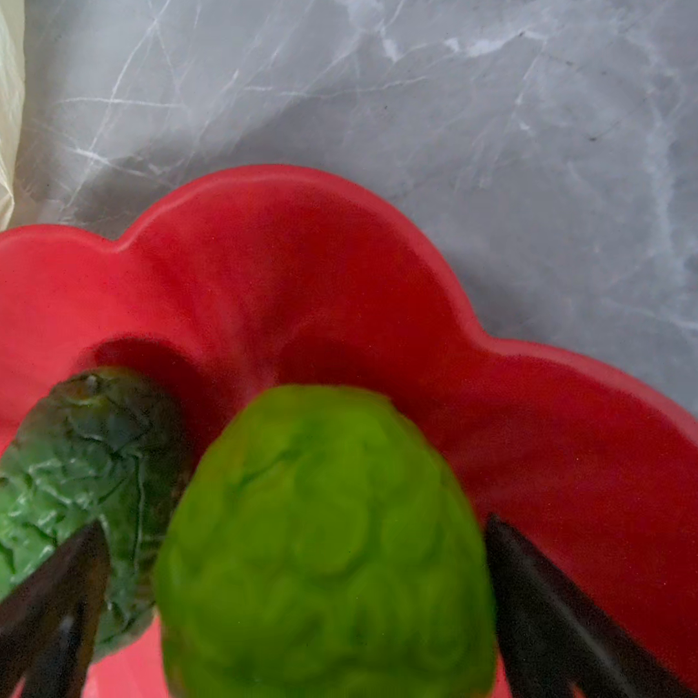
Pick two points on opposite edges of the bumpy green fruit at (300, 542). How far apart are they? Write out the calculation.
Actual size ≈ 6.1 cm
Endpoints: (164, 542), (482, 542)
Size in the image = 482 - 164 = 318 px
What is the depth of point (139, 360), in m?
0.142
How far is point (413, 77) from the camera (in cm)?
13.5
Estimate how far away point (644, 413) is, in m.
0.076
